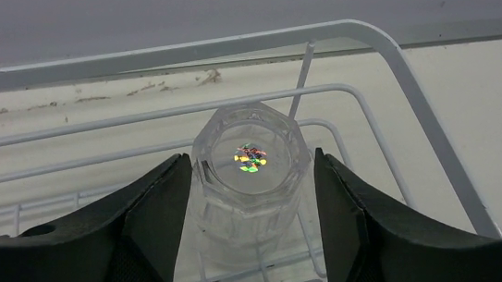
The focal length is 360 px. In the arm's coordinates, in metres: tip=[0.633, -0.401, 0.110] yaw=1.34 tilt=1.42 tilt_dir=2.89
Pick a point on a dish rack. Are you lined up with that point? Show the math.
Dish rack: at (213, 280)
Where the gripper would land if lowered straight down: (249, 181)
Offset right in the image: about -0.012 m
Offset up in the image: about -0.024 m
Image right, in the arm's axes = (cos(yaw), sin(yaw)) = (cos(1.34), sin(1.34)) = (0.229, 0.973)
Image up, in the arm's axes = (-sin(yaw), cos(yaw)) = (-0.973, 0.229)
Move = offset right * image right + offset up * image up = -0.012 * (0.229, 0.973) + (-0.024) * (-0.973, 0.229) = (0.021, -0.017) m
Goal = tip + move = (0.633, -0.401) + (0.021, -0.017) = (0.654, -0.418) m
Length of the move = sqrt(0.021^2 + (-0.017)^2) = 0.027 m
Lined up (within 0.02 m)? 0.027 >= 0.02, so no
